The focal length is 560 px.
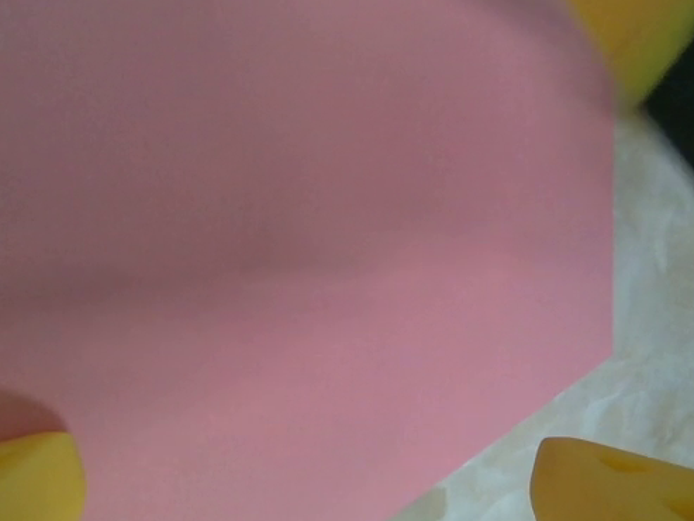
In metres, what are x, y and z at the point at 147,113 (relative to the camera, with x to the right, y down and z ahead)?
(-0.033, -0.025, 0.090)

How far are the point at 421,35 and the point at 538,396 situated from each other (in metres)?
0.117

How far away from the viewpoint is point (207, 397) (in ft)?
0.348

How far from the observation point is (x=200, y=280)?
101 millimetres

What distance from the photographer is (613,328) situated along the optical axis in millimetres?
202

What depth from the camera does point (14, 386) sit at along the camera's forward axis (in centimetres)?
8.4

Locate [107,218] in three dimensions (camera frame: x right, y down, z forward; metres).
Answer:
(-0.040, -0.007, 0.089)

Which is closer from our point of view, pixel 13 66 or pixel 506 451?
pixel 13 66

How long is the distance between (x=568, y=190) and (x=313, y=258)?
0.303 feet

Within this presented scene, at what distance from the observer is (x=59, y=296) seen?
0.086 meters

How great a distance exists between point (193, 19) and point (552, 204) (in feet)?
0.381

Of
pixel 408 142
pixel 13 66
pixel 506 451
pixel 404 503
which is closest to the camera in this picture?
pixel 13 66

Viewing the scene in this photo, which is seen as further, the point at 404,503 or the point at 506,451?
the point at 506,451

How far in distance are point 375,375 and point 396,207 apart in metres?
0.040

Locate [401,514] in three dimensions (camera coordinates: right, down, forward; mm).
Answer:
(15, 68, 149)

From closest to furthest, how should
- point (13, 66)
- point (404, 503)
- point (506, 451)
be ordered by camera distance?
1. point (13, 66)
2. point (404, 503)
3. point (506, 451)

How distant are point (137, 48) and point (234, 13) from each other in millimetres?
19

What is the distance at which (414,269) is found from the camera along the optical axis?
135mm

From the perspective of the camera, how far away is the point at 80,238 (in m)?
0.086

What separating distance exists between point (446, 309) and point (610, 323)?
0.283 ft

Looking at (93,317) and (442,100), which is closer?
(93,317)

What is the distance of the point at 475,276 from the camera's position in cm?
15.0

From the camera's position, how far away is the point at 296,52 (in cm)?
10.5
